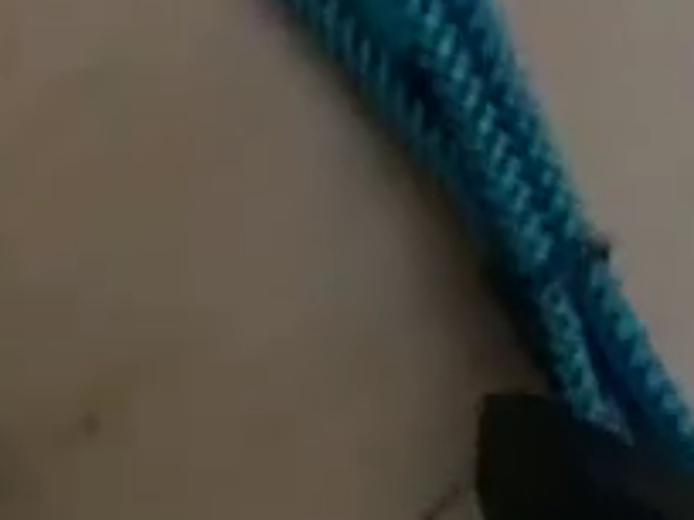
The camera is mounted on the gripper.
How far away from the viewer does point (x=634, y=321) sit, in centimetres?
Estimated at 11.5 centimetres.

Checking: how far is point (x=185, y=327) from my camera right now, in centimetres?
11.1 centimetres from the camera.

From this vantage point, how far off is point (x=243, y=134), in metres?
Somewhere near 0.111 metres.

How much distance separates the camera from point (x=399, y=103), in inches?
4.3 inches.

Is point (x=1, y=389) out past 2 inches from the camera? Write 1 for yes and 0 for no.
1

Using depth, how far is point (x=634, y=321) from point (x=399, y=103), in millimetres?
Around 32 millimetres, point to point.

